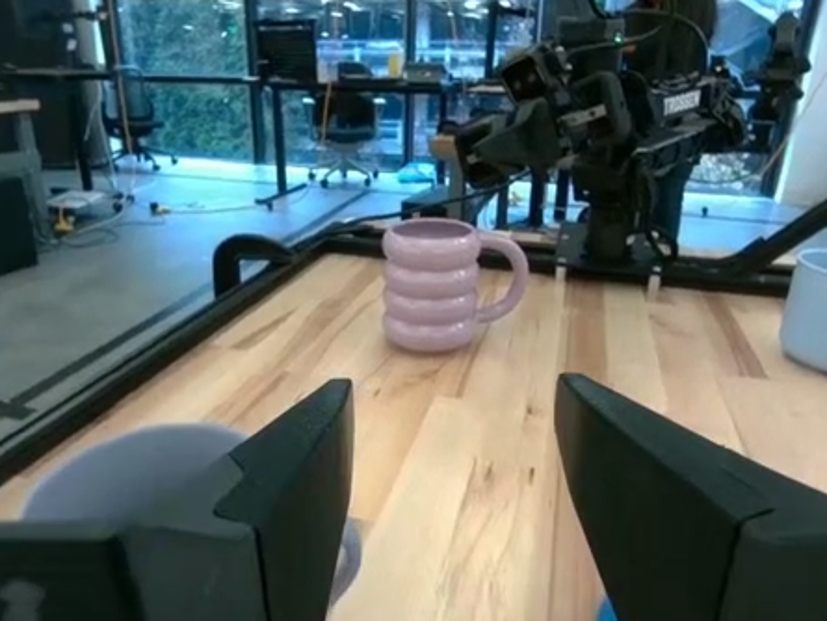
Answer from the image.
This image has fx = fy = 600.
whats the distance to the lilac mug at (433, 317) from the gripper fingers
I need it in cm.
41.4
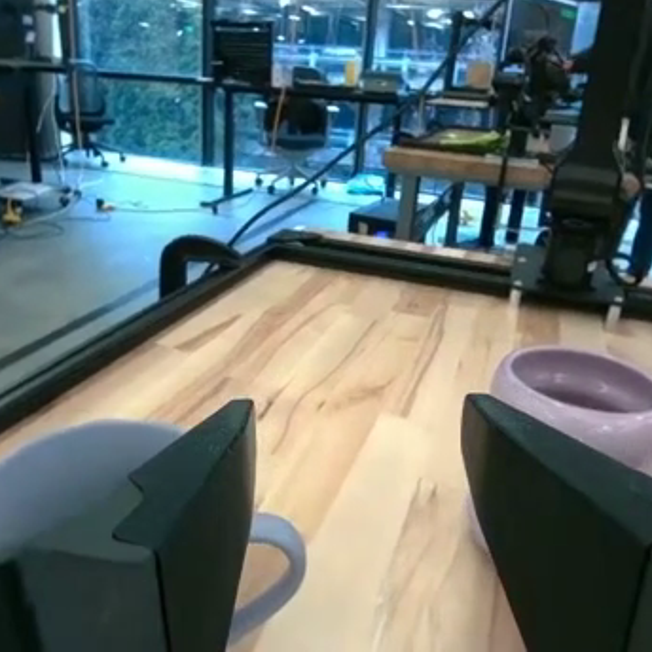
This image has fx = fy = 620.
whats the distance to the lilac mug from the gripper fingers
I need it in cm.
25.5
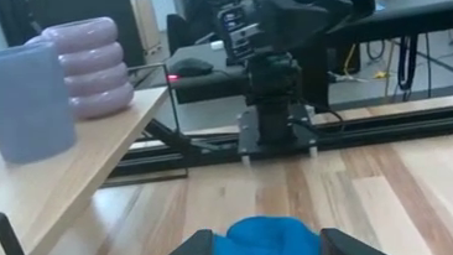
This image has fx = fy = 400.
whats the distance to the mug at (10, 79) from the gripper fingers
I need it in cm.
31.9
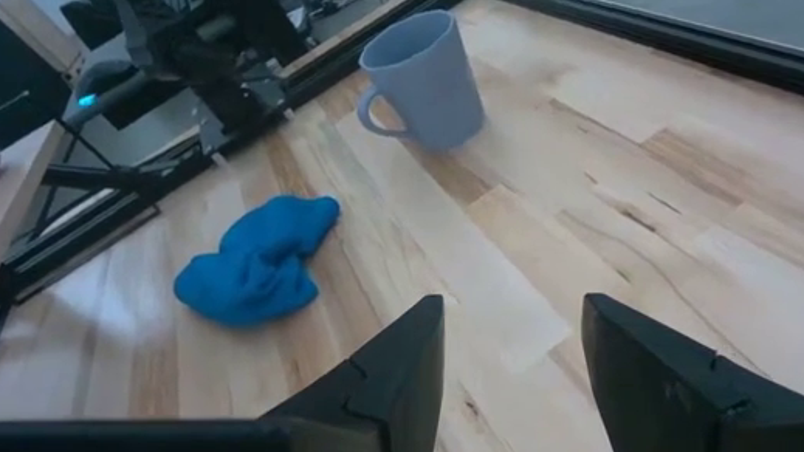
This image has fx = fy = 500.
whats the distance to the grey-blue mug from the gripper fingers
I need it in cm.
32.6
